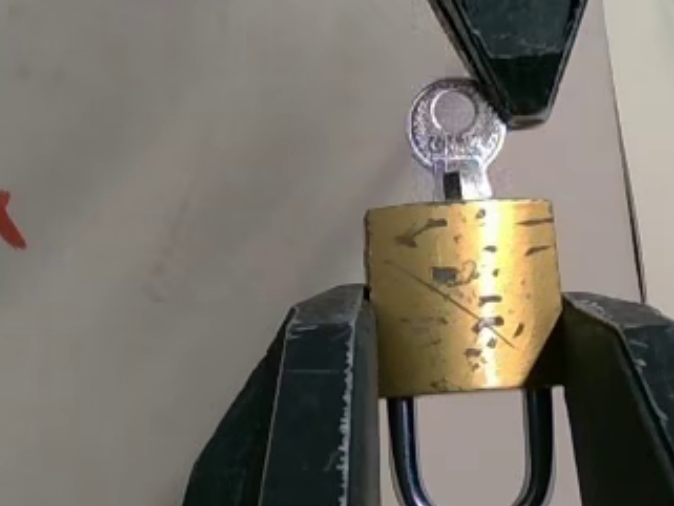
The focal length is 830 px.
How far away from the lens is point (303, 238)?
218mm

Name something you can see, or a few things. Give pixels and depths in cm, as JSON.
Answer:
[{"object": "brass padlock", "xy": [462, 299], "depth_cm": 10.0}]

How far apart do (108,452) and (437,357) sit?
0.317 ft

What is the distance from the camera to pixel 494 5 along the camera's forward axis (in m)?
0.10

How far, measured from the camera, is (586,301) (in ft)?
0.33

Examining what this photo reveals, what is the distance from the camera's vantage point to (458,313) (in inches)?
3.92

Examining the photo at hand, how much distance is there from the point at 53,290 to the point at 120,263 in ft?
0.05

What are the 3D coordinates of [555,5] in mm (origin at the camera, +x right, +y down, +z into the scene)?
(28, -32, 106)

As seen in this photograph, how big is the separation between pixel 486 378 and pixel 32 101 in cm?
13.3

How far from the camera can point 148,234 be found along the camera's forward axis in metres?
0.19

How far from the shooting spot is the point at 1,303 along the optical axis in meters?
0.17

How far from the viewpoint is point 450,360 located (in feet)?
0.33

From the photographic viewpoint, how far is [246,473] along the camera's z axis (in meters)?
0.07

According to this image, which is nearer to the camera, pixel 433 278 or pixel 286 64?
pixel 433 278

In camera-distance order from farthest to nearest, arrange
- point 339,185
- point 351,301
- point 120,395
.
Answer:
point 339,185, point 120,395, point 351,301

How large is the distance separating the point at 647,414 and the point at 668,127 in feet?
0.99

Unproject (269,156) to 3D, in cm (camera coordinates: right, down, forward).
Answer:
(-1.7, -2.5, 22.1)

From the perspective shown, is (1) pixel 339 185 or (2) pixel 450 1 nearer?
(2) pixel 450 1
